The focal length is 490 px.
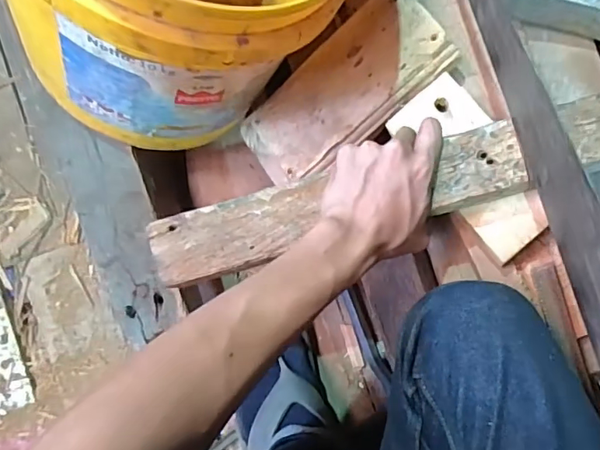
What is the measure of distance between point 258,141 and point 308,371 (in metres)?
0.27

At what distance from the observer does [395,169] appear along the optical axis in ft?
1.27

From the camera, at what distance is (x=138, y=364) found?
0.905ft

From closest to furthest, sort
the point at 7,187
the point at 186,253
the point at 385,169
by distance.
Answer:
the point at 385,169 < the point at 186,253 < the point at 7,187

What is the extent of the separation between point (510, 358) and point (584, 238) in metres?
0.10

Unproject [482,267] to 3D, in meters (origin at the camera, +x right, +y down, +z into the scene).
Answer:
(0.178, 0.042, 0.455)

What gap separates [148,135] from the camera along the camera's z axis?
1.677 feet

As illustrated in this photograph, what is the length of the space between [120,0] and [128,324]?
1.083ft

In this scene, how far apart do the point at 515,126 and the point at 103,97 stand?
34.6 cm

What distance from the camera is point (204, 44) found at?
1.142 ft

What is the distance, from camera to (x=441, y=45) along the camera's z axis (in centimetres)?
45.6

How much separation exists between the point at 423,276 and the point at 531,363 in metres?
0.18

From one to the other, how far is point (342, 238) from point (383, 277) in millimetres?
147

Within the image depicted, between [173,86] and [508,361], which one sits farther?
[173,86]

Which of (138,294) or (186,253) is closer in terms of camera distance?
(186,253)

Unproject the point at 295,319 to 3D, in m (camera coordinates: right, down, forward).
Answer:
(-0.001, 0.064, 0.323)

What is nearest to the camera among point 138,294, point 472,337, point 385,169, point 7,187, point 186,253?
point 472,337

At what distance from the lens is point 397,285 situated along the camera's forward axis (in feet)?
1.61

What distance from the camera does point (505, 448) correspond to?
323 mm

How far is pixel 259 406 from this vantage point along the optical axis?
0.56m

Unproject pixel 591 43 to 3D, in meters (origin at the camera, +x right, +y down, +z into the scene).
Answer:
(0.304, -0.187, 0.497)

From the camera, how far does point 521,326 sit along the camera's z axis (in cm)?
34.7

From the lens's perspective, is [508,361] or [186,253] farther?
[186,253]
